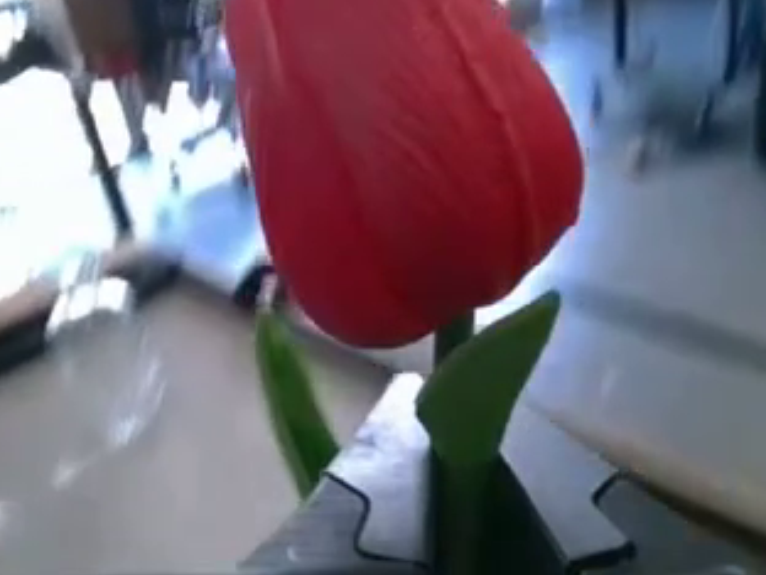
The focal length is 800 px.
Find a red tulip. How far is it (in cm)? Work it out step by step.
Location: (408, 136)
Edges: (253, 181), (507, 18)
Apparent span = √((507 - 253)² + (181 - 18)²) = 302 px
Real span ≈ 3.5 cm
Depth = focal length × real span / apparent span = 800 × 3.5 / 302 = 9.3 cm
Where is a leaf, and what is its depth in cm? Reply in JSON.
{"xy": [467, 396], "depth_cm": 8.9}
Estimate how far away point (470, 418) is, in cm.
8.7
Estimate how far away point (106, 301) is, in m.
0.587
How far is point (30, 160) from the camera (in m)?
3.433
